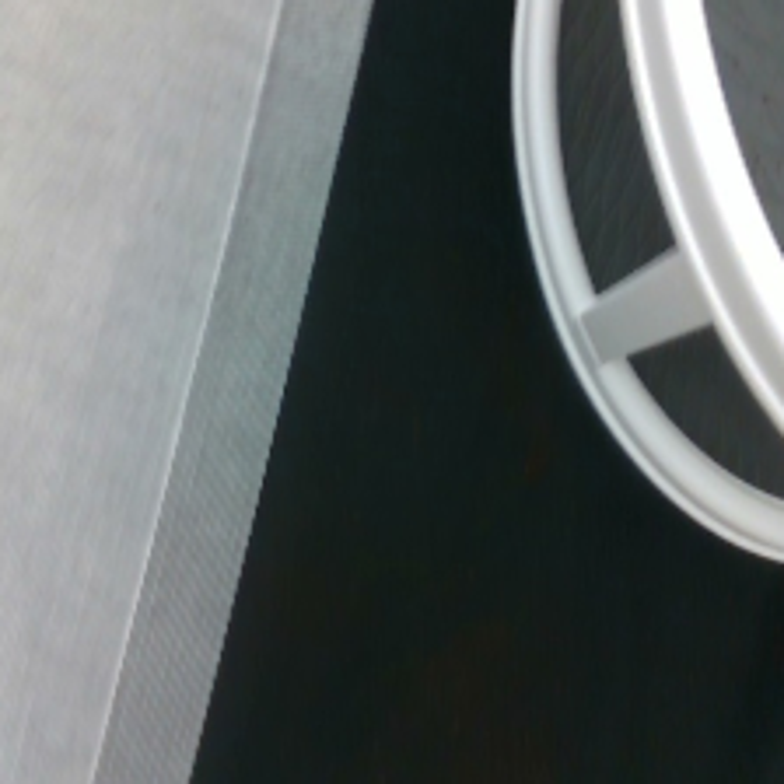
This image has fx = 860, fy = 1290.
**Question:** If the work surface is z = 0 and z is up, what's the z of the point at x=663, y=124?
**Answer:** Its height is 17.1 cm.

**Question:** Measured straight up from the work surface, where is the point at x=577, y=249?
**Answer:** It's 2.3 cm up.

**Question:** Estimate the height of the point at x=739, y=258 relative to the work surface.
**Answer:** Its height is 17.9 cm.

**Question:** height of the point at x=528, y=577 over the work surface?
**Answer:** It's 0.0 cm up.

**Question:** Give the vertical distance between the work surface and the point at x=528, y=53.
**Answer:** It's 2.7 cm up.

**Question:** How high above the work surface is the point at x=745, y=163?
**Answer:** It's 17.2 cm up.

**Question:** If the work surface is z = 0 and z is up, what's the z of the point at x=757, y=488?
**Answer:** Its height is 1.6 cm.

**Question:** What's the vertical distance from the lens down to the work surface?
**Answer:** The camera is at 41.7 cm.

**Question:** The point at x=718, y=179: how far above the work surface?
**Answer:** It's 18.1 cm up.

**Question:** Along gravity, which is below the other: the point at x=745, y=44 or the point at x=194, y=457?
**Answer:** It's the point at x=194, y=457.

